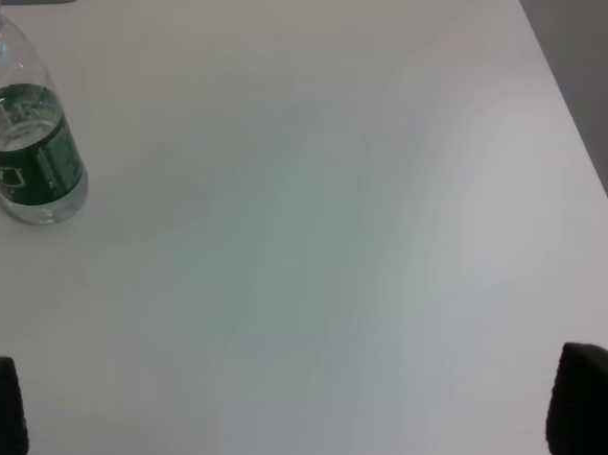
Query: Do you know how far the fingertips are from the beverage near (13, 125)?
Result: ~11.6 inches.
